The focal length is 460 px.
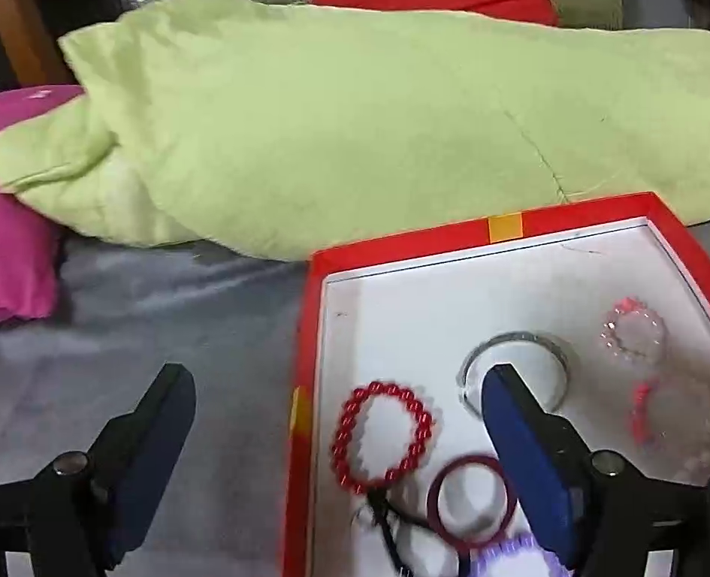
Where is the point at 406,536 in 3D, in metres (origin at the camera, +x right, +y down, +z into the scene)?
(0.026, 0.123, 0.203)

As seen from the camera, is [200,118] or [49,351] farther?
[49,351]

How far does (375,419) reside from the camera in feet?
0.84

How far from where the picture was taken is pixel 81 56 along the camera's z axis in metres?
0.31

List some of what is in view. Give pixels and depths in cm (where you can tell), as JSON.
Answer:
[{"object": "grey bedspread", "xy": [125, 321], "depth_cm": 39.0}, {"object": "clear pink-tipped bracelet", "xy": [636, 332]}, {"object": "red beaded bracelet", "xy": [381, 437]}, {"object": "silver bangle", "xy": [516, 358]}, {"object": "black hair tie", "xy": [411, 554]}, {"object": "maroon ring bangle", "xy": [467, 497]}]

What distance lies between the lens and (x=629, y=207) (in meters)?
0.30

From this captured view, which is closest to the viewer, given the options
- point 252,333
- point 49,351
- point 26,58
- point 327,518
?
point 327,518

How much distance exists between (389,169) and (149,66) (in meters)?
0.22

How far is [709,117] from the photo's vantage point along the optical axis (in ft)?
0.86

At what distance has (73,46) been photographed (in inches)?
12.37

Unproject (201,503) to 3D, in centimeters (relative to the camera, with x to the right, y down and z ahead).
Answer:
(-8.7, 12.7, 23.9)

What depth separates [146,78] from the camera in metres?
0.31

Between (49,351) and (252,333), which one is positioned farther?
(49,351)

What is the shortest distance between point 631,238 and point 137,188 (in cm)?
37.0

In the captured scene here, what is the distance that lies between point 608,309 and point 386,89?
20.1cm

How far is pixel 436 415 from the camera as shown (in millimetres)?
248

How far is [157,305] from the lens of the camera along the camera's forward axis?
1.308 feet

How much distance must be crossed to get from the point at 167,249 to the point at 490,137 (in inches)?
11.21
